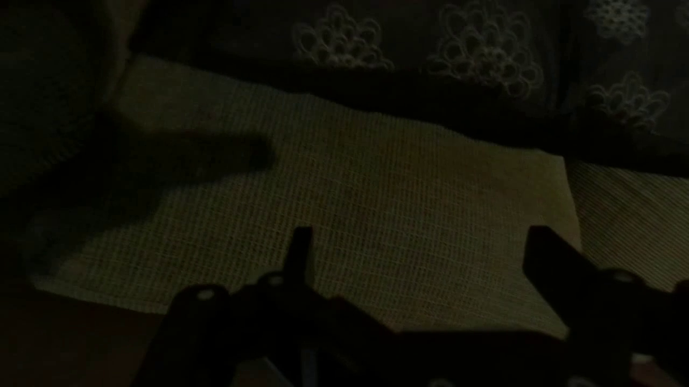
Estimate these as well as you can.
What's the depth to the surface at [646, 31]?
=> Close to 11.4 inches.
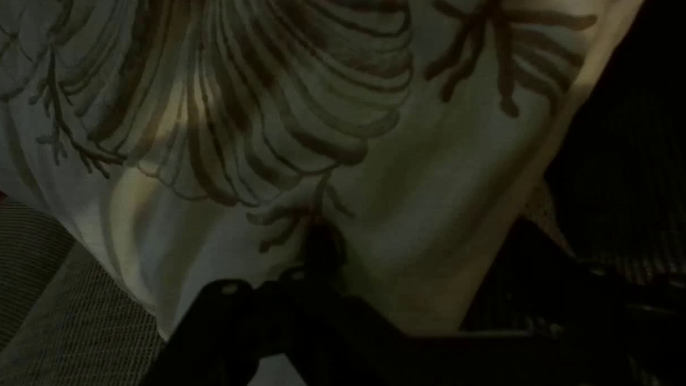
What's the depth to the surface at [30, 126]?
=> Close to 8.3 inches.
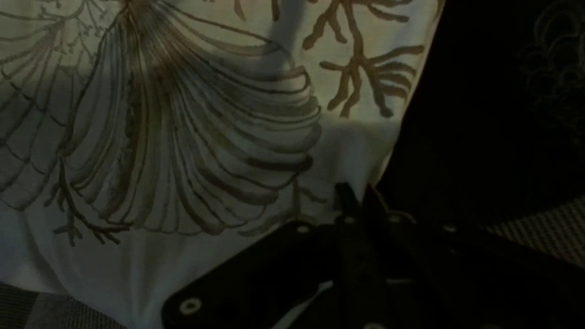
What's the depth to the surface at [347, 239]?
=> Close to 4.3 inches.
